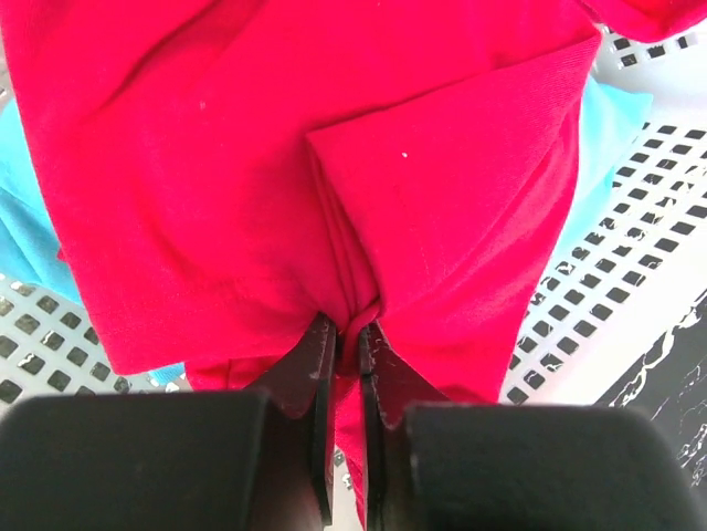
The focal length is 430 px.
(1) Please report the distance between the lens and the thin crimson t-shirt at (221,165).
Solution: I'd estimate 0.127 m.
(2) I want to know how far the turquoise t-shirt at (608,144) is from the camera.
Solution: It's roughly 0.198 m from the lens.
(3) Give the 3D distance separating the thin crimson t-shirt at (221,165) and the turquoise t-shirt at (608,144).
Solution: I get 0.174 m.
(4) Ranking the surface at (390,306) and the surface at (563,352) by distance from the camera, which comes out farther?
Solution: The surface at (563,352), by depth.
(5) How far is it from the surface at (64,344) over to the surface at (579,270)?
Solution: Close to 0.219 m.
